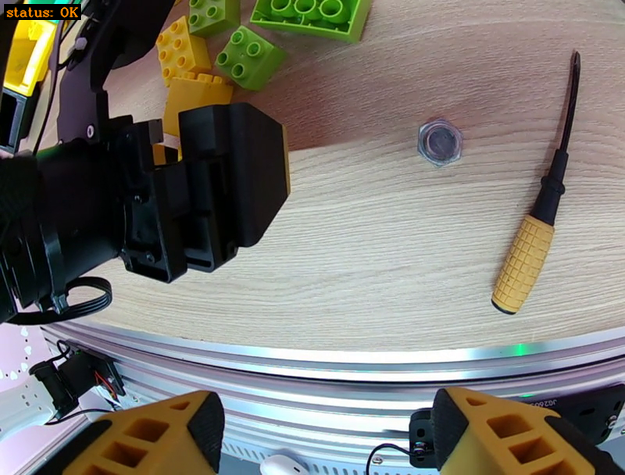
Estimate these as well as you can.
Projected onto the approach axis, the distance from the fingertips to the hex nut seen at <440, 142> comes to 10.3 cm.
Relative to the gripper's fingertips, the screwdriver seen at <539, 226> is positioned 10.8 cm right, 2.9 cm up and 7.1 cm forward.
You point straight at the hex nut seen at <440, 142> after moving 5.7 cm right and 6.1 cm up.
